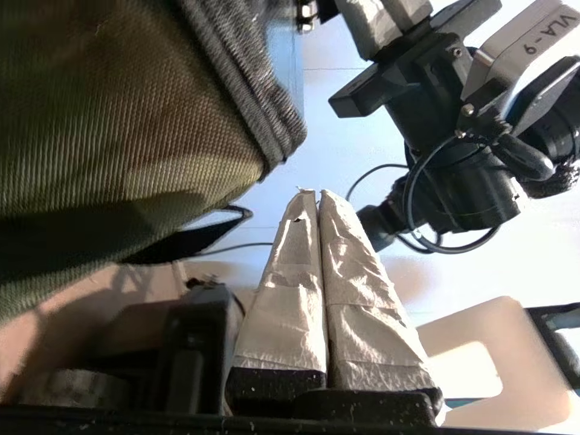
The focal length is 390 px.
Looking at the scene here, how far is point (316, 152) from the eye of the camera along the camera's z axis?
99.2cm

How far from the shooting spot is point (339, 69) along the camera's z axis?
2.910 feet

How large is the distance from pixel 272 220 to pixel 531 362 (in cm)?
76.5

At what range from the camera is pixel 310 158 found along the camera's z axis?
3.281 feet

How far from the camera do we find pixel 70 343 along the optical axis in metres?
0.537

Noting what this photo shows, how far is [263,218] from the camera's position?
1.095m

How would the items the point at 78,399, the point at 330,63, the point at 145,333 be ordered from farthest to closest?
1. the point at 330,63
2. the point at 145,333
3. the point at 78,399

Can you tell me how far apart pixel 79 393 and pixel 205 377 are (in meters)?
0.136

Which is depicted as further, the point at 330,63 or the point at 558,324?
the point at 330,63

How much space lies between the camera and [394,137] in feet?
3.186

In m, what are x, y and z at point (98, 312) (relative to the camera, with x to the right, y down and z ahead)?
(-0.307, 0.152, 0.621)

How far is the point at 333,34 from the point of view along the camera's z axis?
2.778ft

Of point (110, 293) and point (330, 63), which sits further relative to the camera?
point (330, 63)

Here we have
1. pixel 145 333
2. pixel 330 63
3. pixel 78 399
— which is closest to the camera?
pixel 78 399

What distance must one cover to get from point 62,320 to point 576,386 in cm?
59.9

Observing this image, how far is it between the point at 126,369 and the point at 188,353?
88mm

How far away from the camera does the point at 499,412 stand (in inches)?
15.61

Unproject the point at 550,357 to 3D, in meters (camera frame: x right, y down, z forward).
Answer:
(0.263, 0.143, 0.407)

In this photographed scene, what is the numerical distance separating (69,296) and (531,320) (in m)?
0.594

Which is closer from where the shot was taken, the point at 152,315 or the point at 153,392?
the point at 153,392

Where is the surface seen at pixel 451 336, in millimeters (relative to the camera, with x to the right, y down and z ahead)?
(186, 137, 462)

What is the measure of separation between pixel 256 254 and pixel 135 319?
0.600 metres

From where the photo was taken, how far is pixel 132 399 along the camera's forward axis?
17.41 inches
